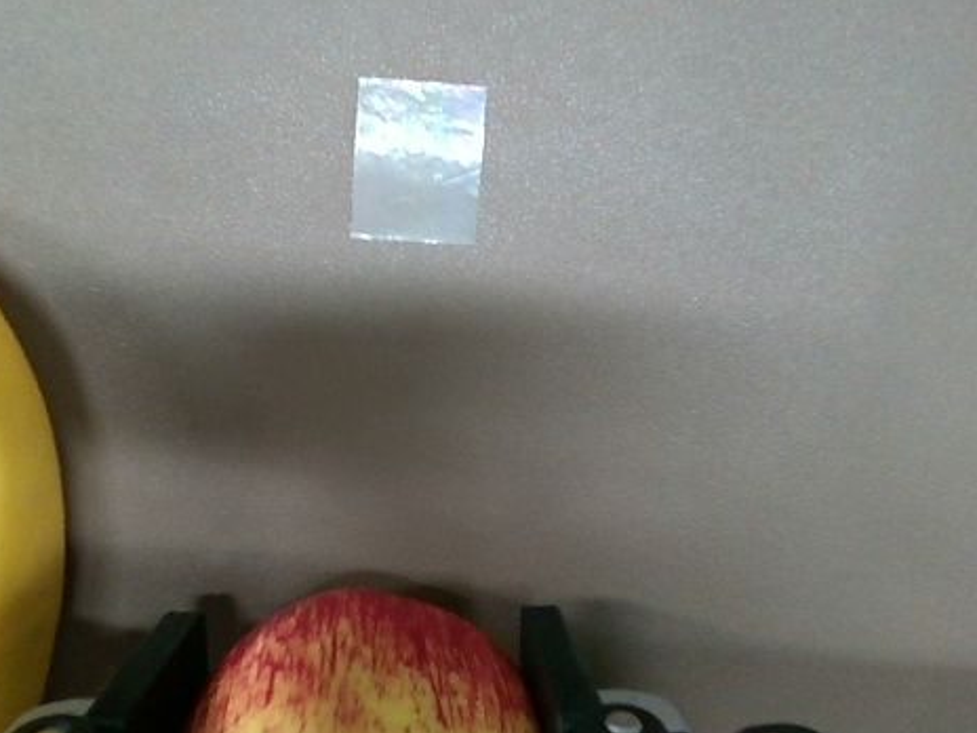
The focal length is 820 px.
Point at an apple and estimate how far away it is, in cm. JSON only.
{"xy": [363, 712], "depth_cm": 11.6}
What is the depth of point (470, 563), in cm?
16.0
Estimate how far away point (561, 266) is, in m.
0.154
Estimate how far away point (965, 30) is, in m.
0.150
